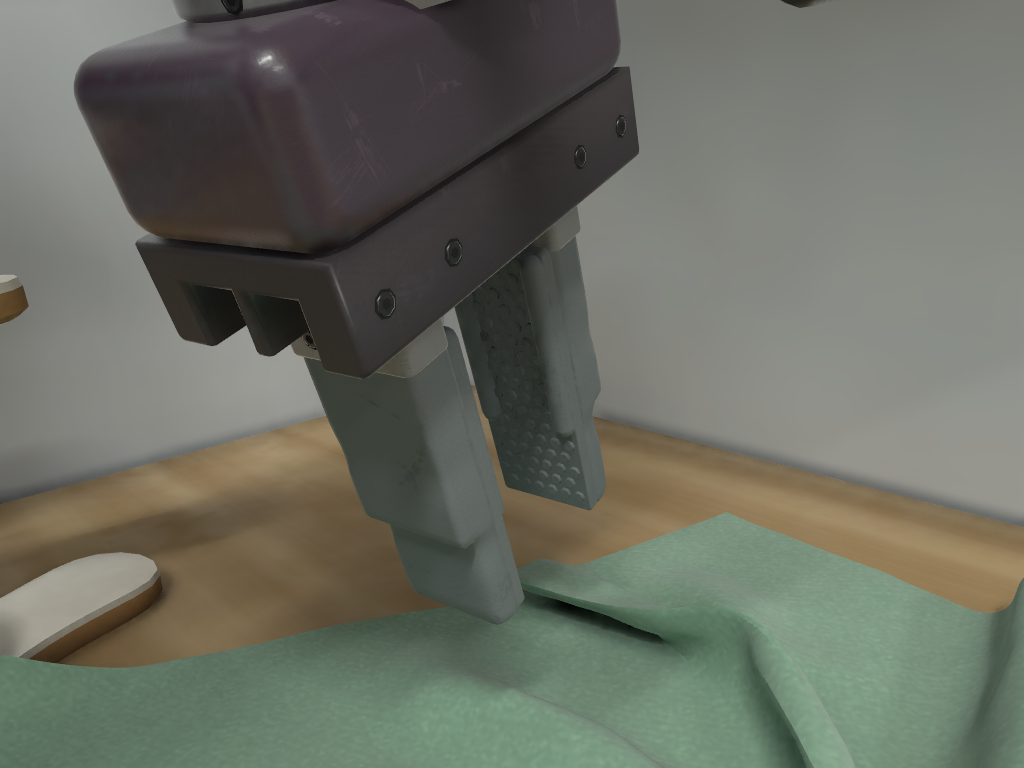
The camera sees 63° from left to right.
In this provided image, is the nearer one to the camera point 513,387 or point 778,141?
point 513,387

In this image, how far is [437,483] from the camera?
16.4cm

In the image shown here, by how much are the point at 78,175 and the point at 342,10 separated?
1.193 feet

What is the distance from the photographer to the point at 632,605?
257 millimetres

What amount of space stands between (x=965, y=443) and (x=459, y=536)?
271 millimetres

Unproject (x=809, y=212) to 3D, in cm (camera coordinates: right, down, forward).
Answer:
(13.6, -7.8, 37.8)

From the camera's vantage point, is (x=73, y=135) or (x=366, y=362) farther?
(x=73, y=135)

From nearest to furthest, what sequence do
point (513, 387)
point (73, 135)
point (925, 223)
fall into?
1. point (513, 387)
2. point (925, 223)
3. point (73, 135)

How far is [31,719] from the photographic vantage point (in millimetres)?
237

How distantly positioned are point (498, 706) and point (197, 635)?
11.9 cm

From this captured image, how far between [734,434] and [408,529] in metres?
0.290

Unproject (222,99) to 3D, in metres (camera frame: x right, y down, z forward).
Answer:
(-0.038, -0.037, 0.107)

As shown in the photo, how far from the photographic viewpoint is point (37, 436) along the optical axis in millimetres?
423

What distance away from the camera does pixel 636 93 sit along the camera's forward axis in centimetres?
43.3

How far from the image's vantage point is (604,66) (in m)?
0.167

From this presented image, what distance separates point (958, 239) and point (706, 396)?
147mm

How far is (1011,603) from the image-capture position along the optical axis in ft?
0.842

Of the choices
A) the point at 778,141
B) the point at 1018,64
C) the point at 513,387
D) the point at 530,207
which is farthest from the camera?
the point at 778,141

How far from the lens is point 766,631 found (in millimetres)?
222

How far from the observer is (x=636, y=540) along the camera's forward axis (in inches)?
13.30

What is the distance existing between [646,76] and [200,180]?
352 millimetres

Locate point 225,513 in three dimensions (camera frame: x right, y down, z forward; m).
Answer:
(-0.132, 0.060, 0.381)

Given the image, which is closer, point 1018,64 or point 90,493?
point 1018,64
